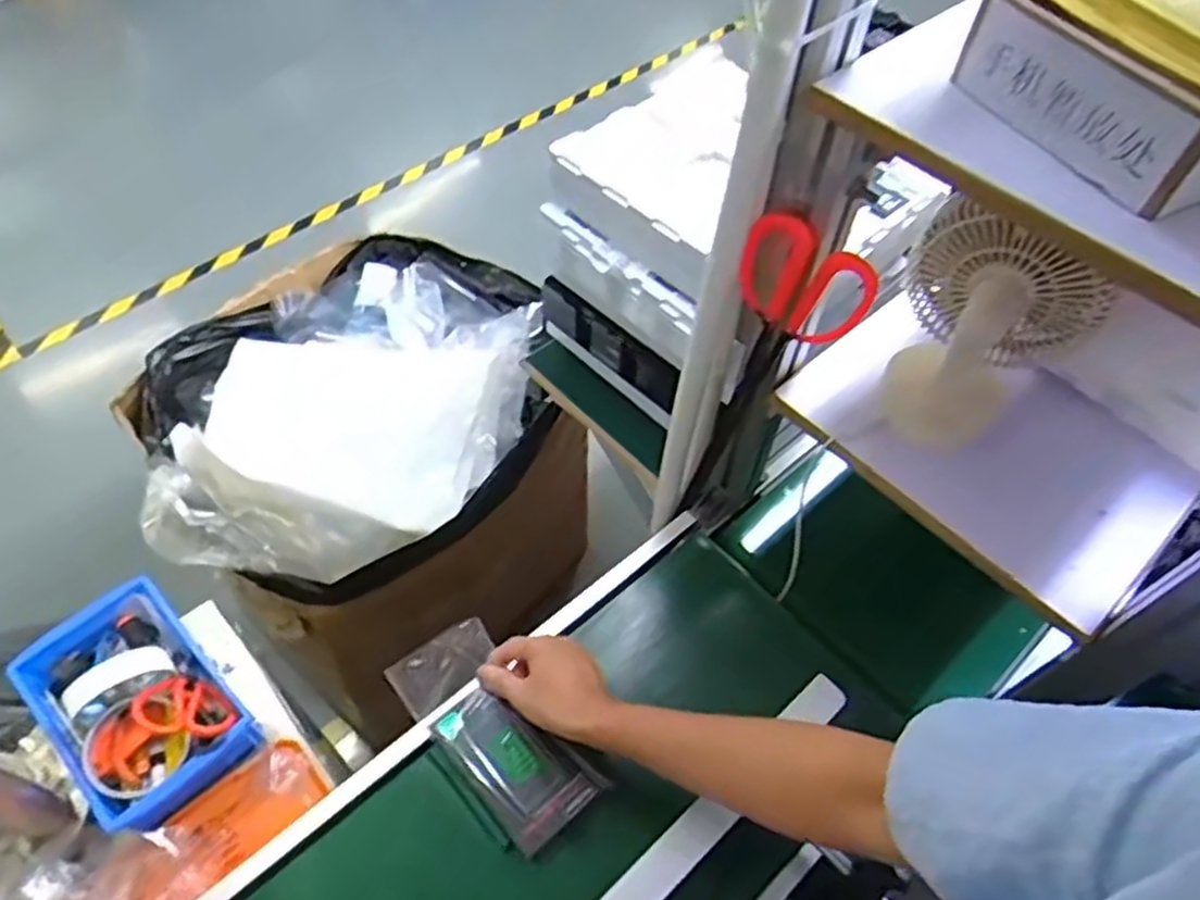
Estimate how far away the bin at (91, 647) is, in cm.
74.1
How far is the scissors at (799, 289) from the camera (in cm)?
66.7
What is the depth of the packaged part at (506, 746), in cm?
65.9
